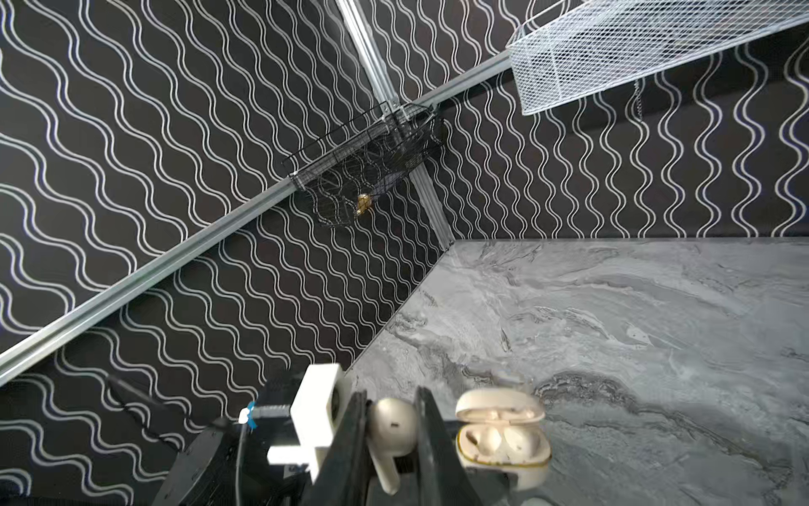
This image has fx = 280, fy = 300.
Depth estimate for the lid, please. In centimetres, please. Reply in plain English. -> About 16.9 cm from the camera.
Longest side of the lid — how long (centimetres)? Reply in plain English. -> Roughly 5.1 cm.
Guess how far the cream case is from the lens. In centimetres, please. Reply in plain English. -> 16.5 cm or so.
